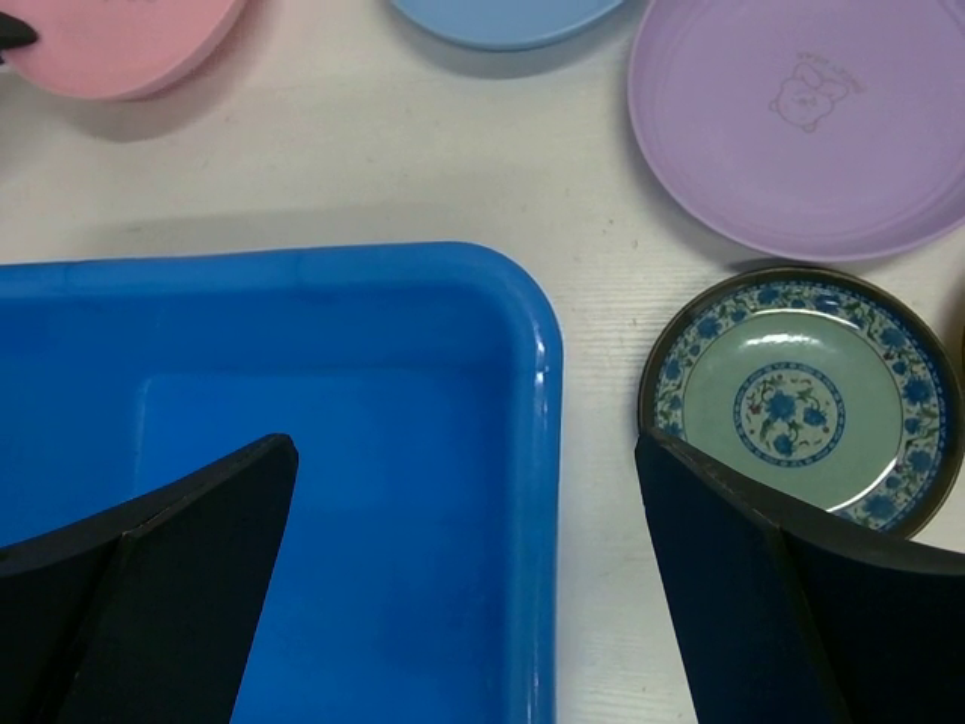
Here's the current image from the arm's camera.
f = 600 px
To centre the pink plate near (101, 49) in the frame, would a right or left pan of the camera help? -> Left
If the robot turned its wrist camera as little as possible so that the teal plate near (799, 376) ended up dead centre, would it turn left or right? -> Right
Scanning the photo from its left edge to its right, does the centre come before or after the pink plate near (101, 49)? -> After
